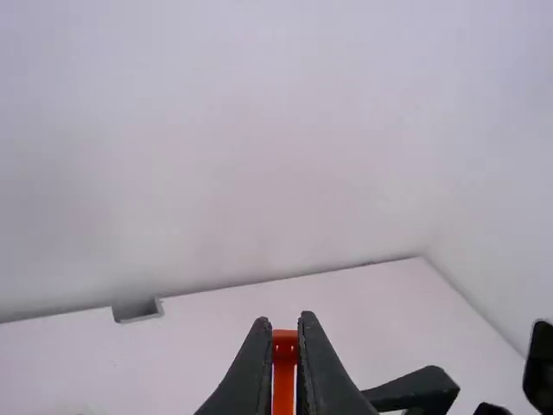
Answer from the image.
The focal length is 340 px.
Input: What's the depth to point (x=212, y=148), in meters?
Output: 0.411 meters
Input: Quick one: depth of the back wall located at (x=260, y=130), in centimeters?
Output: 43.1 centimeters
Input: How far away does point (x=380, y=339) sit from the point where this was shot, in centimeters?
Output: 64.2 centimeters
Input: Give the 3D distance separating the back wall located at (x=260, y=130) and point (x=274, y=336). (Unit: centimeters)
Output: 37.5 centimeters
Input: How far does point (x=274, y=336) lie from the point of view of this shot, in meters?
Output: 0.081 meters
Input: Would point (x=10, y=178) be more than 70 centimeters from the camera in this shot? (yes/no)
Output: no
